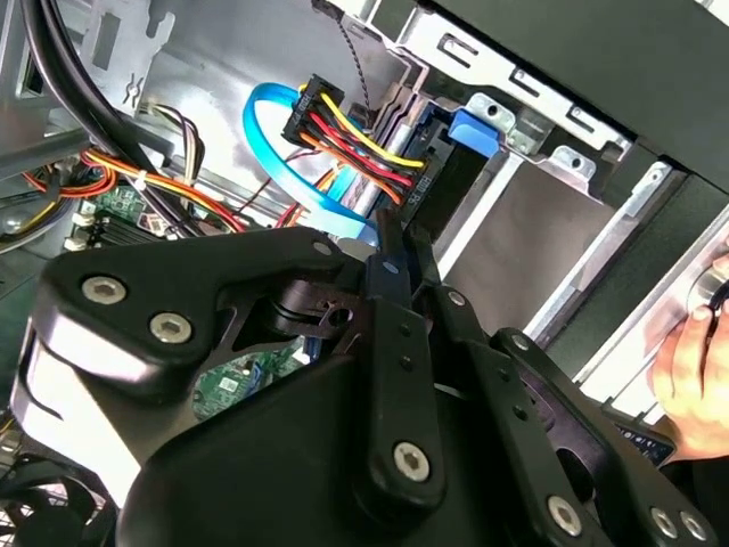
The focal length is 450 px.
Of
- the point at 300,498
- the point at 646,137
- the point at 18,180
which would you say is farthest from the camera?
the point at 18,180

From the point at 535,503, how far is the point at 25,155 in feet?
0.85

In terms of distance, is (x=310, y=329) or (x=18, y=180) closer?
(x=310, y=329)

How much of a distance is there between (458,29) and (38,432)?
13.8 cm

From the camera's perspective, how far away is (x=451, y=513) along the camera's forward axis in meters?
0.07

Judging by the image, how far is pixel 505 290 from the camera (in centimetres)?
24.7

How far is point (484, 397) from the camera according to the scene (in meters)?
0.09

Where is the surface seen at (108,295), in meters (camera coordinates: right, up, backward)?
(-0.040, -0.004, -0.070)

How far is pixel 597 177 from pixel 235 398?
322 mm

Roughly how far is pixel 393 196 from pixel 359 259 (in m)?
0.04

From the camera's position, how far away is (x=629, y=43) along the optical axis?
127mm

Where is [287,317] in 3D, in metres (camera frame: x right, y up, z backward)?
(-0.019, -0.011, -0.111)

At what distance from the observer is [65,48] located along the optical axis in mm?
165

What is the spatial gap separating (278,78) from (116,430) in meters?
0.27

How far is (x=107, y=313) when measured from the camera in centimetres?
6.6

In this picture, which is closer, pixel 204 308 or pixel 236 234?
pixel 204 308

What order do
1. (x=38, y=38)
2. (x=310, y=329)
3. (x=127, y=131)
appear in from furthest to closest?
(x=127, y=131)
(x=38, y=38)
(x=310, y=329)

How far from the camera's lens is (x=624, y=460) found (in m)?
0.09

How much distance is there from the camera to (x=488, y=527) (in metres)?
0.07

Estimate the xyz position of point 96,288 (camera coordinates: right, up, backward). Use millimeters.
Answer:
(-42, -3, -69)

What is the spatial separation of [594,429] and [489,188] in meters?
0.09

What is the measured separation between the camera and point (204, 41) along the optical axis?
0.908 ft

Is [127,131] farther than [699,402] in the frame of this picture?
No
